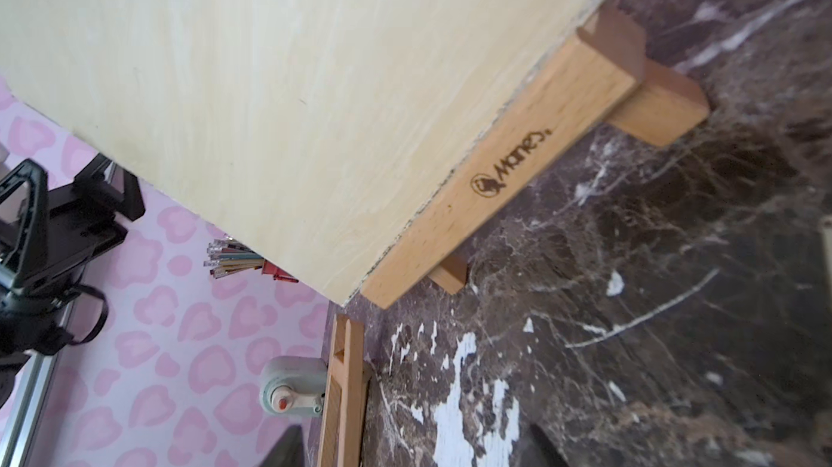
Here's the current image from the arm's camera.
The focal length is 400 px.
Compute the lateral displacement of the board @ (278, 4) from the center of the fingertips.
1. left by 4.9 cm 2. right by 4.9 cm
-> 1.
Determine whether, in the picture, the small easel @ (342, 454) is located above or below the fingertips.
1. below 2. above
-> 1.
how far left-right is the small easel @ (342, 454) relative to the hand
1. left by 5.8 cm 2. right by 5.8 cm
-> 1.
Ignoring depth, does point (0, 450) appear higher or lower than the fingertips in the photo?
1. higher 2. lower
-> 2.
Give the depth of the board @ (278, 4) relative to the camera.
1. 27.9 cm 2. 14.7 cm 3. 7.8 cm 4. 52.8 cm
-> 2.
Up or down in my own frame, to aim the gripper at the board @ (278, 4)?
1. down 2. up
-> 2.
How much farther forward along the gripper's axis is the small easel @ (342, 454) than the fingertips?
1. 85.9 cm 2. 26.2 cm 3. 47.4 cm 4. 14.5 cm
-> 4.
